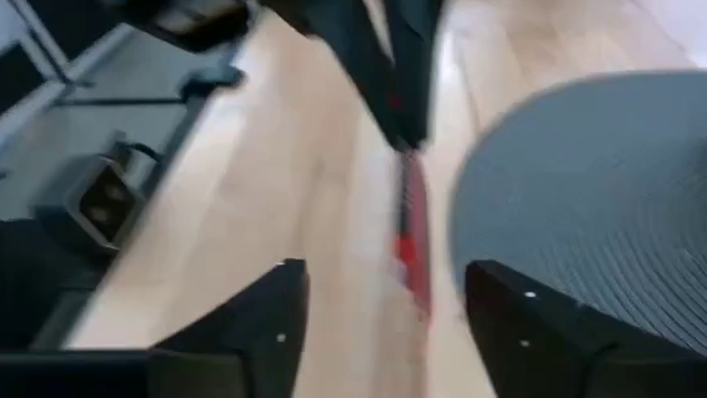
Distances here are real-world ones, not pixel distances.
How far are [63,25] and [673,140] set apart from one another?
2.52 meters

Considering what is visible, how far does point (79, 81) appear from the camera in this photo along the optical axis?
202.3 centimetres

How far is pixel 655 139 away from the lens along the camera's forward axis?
271 mm

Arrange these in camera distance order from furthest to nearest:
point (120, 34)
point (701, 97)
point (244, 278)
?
1. point (120, 34)
2. point (701, 97)
3. point (244, 278)

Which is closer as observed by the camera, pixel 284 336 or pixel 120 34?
pixel 284 336

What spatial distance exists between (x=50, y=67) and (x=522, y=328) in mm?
2493

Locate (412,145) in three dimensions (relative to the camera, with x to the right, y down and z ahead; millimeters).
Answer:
(18, -17, 126)

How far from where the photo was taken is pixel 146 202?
27.4 centimetres

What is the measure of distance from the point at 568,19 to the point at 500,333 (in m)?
0.42

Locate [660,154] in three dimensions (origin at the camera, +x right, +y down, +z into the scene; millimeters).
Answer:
(197, -29, 261)

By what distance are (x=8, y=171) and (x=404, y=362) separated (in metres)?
1.95

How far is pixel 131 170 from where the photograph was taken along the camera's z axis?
0.921 feet

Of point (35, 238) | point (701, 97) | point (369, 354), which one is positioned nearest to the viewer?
point (369, 354)

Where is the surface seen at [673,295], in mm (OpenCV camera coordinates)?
(152, 46, 193)

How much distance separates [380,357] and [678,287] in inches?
5.81

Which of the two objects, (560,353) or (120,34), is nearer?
(560,353)

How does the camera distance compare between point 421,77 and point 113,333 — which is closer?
point 421,77

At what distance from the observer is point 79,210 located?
216mm

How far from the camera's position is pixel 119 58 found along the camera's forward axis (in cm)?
216.0

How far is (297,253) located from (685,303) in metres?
0.19

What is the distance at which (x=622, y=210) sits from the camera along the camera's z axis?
232mm

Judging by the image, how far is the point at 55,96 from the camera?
1957mm

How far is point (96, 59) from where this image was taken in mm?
2194
